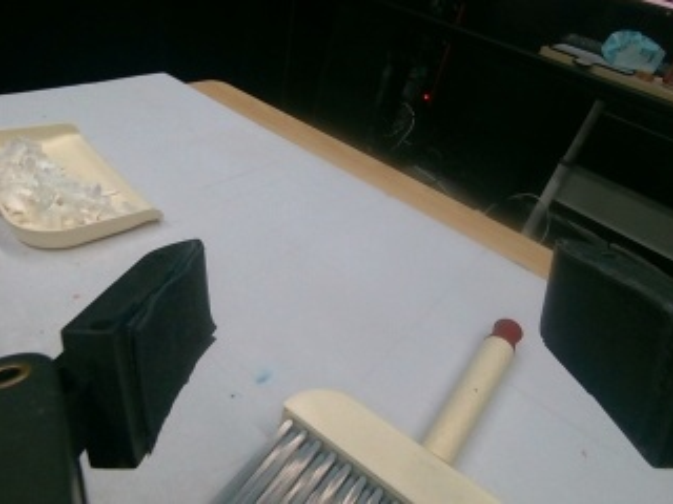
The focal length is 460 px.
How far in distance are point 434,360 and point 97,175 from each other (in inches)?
13.32

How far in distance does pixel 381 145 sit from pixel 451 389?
1734 mm

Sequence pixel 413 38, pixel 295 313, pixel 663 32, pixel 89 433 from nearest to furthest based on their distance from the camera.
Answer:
pixel 89 433 → pixel 295 313 → pixel 663 32 → pixel 413 38

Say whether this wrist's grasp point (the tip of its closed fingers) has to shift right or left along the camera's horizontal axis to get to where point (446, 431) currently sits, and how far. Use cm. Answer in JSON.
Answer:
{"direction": "right", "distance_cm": 5.3}

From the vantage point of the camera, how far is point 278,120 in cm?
64.7

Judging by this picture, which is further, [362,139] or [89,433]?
[362,139]

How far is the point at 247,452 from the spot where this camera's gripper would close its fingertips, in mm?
176

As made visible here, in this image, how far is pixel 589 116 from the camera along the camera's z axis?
4.625ft

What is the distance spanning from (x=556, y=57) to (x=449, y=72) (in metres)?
0.862

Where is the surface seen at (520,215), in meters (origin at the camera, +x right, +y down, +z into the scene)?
(0.706, -0.141, 1.743)

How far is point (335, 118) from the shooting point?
5.122 feet

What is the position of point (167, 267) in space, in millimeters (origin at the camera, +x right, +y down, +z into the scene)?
(-31, 3, 84)

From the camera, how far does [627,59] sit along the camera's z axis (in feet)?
3.528

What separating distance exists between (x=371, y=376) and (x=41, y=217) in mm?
262

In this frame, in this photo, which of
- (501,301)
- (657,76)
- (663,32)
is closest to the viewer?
(501,301)

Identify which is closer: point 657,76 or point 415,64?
point 657,76

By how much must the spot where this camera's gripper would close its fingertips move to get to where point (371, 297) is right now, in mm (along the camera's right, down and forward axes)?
(18, 29, 252)

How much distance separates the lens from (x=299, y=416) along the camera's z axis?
243 mm

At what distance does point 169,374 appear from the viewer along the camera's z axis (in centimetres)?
8.0

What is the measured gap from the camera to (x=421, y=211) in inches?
20.61

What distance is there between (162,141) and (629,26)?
4.962 feet

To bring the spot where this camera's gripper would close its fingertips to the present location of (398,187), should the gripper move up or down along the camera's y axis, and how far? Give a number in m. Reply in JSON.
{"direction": "up", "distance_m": 0.084}

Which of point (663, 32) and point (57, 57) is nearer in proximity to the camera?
point (57, 57)

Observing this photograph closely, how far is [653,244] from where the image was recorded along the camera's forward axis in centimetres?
148.9

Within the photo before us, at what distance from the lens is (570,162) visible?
149.8 cm

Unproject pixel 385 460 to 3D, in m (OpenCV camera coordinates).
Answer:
(0.025, 0.106, 0.232)

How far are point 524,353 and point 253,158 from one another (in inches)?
13.30
